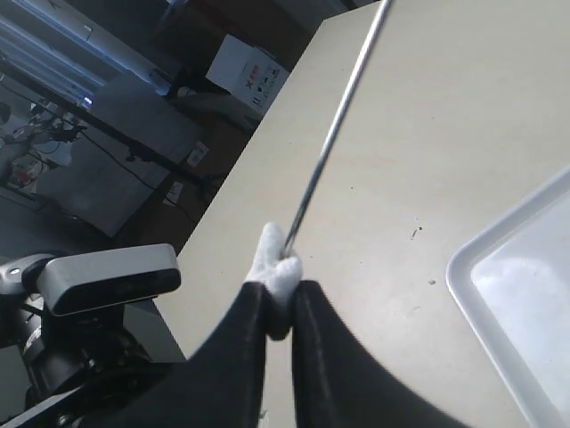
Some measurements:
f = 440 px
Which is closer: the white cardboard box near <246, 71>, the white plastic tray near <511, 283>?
white plastic tray
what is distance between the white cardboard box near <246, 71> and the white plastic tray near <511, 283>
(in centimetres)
150.2
